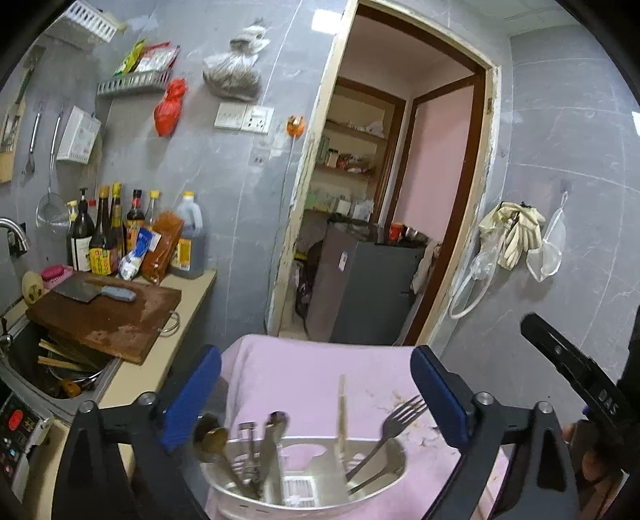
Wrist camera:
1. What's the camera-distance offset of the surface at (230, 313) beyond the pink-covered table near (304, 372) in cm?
approximately 39.5cm
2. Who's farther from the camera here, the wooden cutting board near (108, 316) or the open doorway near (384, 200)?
the open doorway
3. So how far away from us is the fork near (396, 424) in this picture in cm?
approximately 20.3cm
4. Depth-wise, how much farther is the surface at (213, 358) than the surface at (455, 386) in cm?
approximately 2.7cm
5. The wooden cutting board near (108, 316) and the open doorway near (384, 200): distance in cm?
approximately 202.5cm
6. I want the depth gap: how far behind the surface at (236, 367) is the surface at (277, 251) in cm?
approximately 35.6cm
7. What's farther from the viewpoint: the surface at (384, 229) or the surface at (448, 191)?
the surface at (384, 229)
